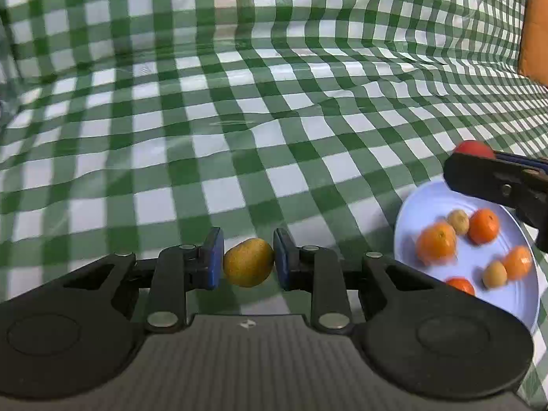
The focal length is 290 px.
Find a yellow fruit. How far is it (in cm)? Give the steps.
Location: (248, 264)
Endpoints: (226, 276), (272, 250)
Size in the image = √((272 − 226)² + (276 − 250)²) = 53 px
True size ≈ 2.4 cm
Distance = focal length × true size / size in the image = 290 × 2.4 / 53 = 13.1 cm
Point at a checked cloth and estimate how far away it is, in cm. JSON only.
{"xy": [248, 69], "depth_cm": 39.2}
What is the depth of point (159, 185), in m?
0.254
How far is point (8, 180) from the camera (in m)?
0.226
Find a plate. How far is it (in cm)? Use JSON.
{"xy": [430, 202], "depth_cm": 25.3}
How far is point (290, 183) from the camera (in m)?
0.274
